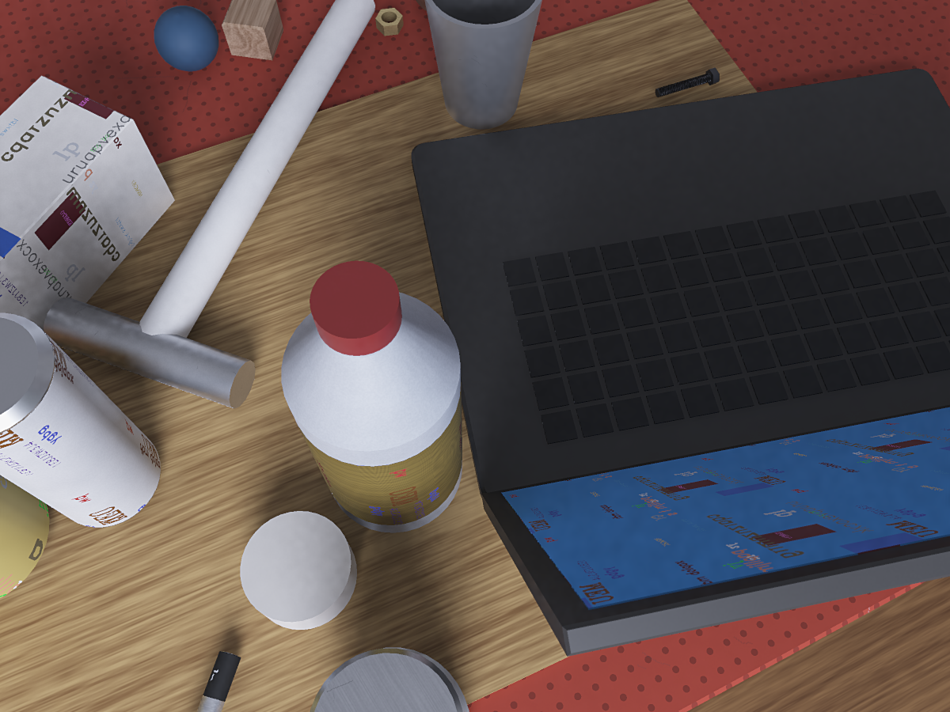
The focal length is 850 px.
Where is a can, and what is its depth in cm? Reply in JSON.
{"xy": [68, 433], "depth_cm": 34.4}
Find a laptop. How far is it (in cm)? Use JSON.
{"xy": [705, 350], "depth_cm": 46.2}
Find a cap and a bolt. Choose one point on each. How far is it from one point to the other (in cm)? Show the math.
Cap: at (298, 570), depth: about 39.7 cm
Bolt: at (708, 77), depth: about 55.3 cm
Difference across the image: about 36.4 cm
Depth difference = 55.3 - 39.7 = 15.6 cm
Straight-line distance = sqrt(difference across the image^2 + depth difference^2) = sqrt(36.4^2 + 15.6^2) = 39.6 cm
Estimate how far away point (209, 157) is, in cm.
53.1
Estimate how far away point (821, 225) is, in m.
0.496
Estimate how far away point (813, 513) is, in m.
0.284
